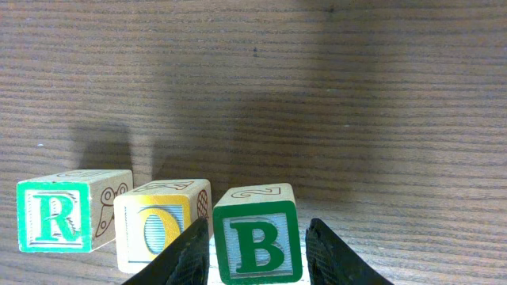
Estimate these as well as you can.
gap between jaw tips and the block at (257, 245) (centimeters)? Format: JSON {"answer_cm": 1.0}
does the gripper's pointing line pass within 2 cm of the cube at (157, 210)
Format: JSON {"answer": false}
